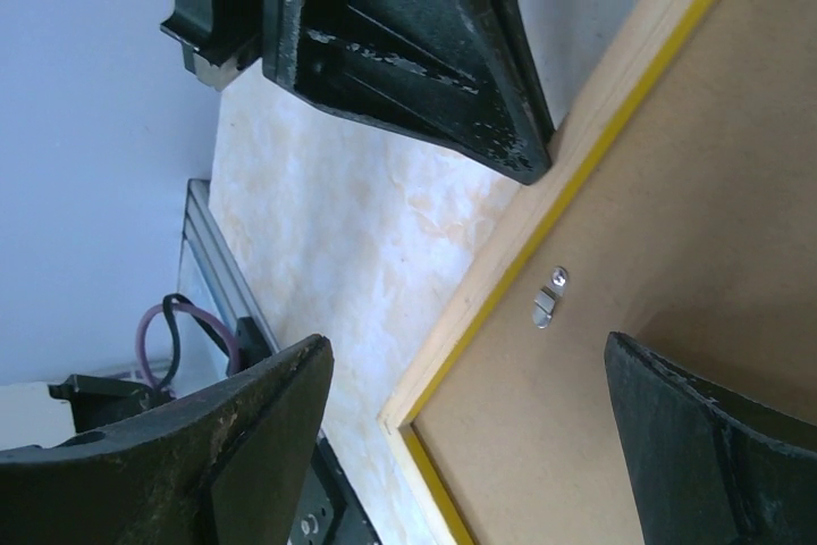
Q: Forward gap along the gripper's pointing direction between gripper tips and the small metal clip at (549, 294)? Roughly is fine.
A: 3 centimeters.
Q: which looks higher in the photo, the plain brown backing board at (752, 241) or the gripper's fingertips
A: The plain brown backing board at (752, 241).
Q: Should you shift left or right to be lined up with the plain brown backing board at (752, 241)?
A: Right.
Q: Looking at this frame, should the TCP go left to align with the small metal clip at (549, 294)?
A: No.
